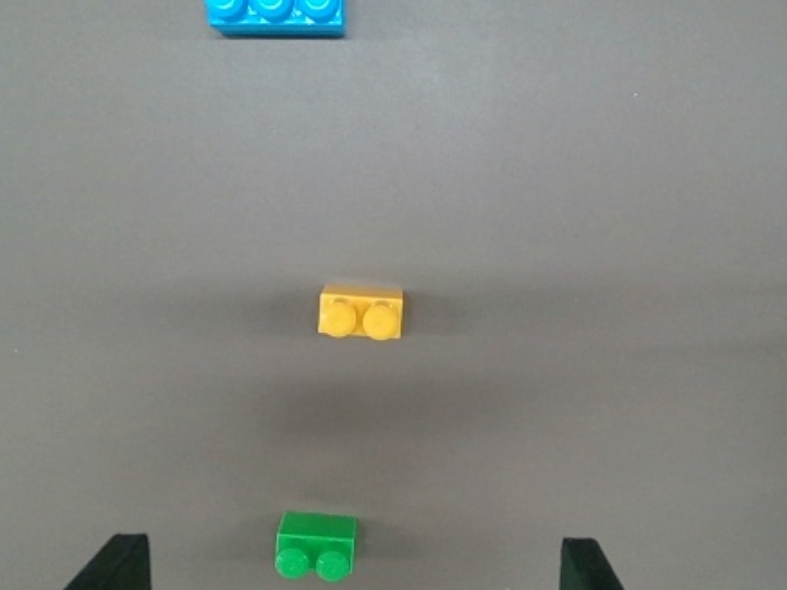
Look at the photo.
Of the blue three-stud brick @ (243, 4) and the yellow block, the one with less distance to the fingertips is the yellow block.
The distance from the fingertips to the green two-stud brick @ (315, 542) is 42.9 centimetres.
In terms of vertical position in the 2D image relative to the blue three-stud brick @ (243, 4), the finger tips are further down.
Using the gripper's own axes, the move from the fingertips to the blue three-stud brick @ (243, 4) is 10.0 centimetres to the left, 23.1 centimetres up and 33.6 centimetres forward.
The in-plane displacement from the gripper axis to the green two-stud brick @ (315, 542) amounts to 6.1 centimetres to the left and 17.7 centimetres down.
